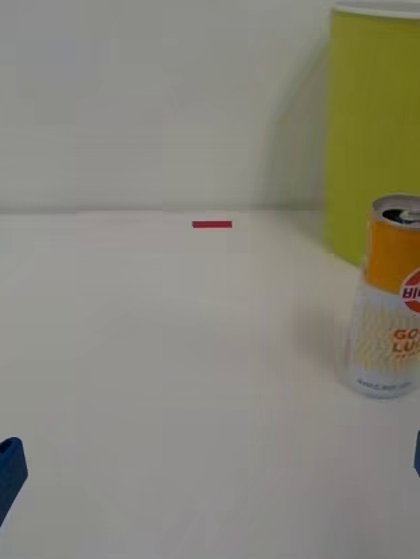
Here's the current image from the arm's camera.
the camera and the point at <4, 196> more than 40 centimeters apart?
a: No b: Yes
b: Yes
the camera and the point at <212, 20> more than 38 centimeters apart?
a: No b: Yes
b: Yes
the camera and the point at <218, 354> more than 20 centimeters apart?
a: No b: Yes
b: Yes
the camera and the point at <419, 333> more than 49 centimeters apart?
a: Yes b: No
b: No
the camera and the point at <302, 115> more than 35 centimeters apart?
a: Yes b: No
a: Yes
